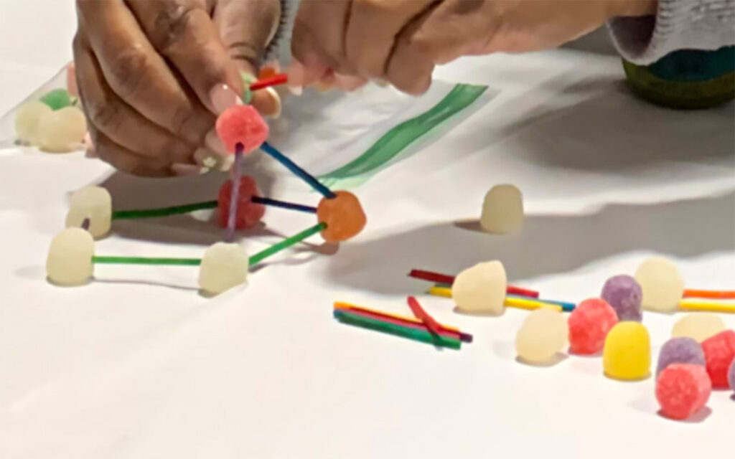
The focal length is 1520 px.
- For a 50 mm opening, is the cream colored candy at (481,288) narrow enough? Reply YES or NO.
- YES.
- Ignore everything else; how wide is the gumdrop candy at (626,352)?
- Roughly 20 mm.
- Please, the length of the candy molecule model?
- Roughly 122 mm.
